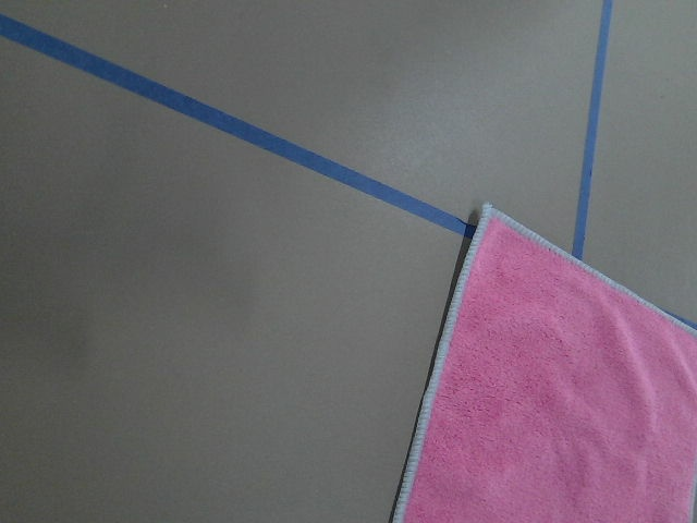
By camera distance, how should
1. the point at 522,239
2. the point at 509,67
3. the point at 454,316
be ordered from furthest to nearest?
the point at 509,67 > the point at 522,239 > the point at 454,316

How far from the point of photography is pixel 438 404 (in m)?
0.294

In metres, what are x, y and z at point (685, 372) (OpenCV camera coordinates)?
(0.257, 0.083, 0.384)

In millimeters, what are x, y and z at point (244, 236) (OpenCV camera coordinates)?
(-54, -14, 264)

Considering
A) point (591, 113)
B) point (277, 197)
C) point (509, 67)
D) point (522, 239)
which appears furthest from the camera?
point (591, 113)

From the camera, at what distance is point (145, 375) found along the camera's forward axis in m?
0.236

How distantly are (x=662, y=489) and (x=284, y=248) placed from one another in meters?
0.319

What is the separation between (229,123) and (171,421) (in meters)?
0.153

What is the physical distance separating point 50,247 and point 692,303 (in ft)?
1.474

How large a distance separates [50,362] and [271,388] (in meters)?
0.101

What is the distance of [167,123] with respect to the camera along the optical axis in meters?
0.256

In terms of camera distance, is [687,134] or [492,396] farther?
[687,134]

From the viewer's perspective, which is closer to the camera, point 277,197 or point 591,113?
point 277,197

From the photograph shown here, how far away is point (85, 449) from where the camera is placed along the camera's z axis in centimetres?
22.2

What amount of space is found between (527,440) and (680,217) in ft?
0.789

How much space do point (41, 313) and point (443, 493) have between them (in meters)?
0.227

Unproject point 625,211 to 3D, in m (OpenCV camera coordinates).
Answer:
(0.213, -0.040, 0.388)

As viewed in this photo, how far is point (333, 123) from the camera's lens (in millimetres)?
294

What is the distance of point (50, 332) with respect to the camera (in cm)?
22.3

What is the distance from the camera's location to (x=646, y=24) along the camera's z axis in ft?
1.417

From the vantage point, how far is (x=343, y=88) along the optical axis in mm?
300

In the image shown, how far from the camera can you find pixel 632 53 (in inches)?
16.47

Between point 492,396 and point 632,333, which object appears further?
point 632,333
